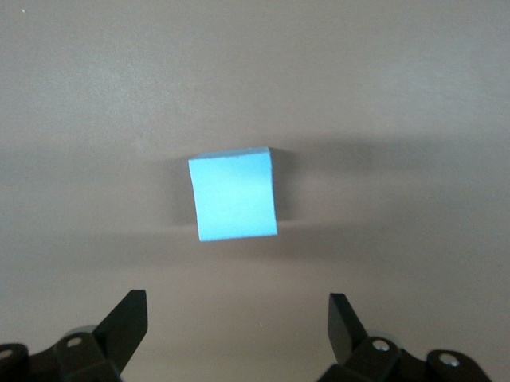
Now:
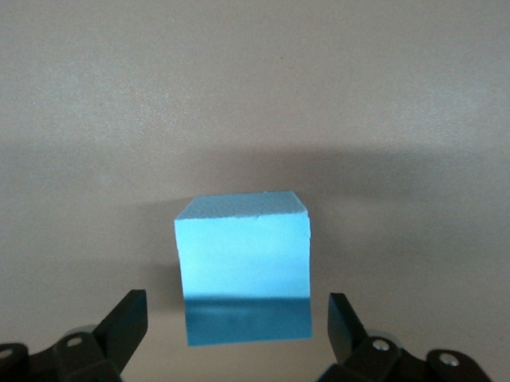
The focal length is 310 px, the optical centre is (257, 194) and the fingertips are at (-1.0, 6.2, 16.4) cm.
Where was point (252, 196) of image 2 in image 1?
[239, 150]
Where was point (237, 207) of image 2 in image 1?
[227, 153]
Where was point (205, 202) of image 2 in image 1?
[207, 154]
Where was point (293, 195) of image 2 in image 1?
[266, 147]
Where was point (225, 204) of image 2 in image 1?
[221, 153]
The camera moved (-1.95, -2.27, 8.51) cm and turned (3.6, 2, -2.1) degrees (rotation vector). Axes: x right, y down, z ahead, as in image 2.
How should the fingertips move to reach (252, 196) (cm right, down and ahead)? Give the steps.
In image 1: (239, 150)
Lens distortion: small
Without the rotation = (239, 150) rotated by (-3.6, -2, 2.1) degrees = (230, 169)
Parallax in y = 169 - 196 = -27 px
Pixels from centre = 169 - 194 = -25 px
Depth = (focal length * move down - pixels from centre * move ahead) / parallax = (310 * (-2.27) - (-25) * 8.51) / (-27) = (-703.7 - (-212.75)) / (-27) = -490.95 / (-27) = 18.2 cm
Right of the camera = (x - centre x) * depth / focal length = (252 - 257) * 18.2 / 310 = -0.3 cm
Down from the camera = (y - centre y) * depth / focal length = (196 - 194) * 18.2 / 310 = 0.1 cm
Offset = (right, down, depth) - fingertips = (-0.3, 0.1, 18.2) - (-1.0, 6.2, 16.4) = (0.7, -6.1, 1.8) cm
Between the fingers? no
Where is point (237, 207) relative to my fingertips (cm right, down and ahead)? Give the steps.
In image 1: (227, 153)
Lens distortion: small
Without the rotation = (227, 153) rotated by (-3.6, -2, 2.1) degrees = (217, 171)
Parallax in y = 171 - 207 = -36 px
Pixels from centre = 171 - 194 = -23 px
Depth = (focal length * move down - pixels from centre * move ahead) / parallax = (310 * (-2.27) - (-23) * 8.51) / (-36) = (-703.7 - (-195.73)) / (-36) = -507.97 / (-36) = 14.1 cm
Right of the camera = (x - centre x) * depth / focal length = (237 - 257) * 14.1 / 310 = -0.9 cm
Down from the camera = (y - centre y) * depth / focal length = (207 - 194) * 14.1 / 310 = 0.6 cm
Offset = (right, down, depth) - fingertips = (-0.9, 0.6, 14.1) - (-1.0, 6.2, 16.4) = (0.1, -5.6, -2.3) cm
Between the fingers? no
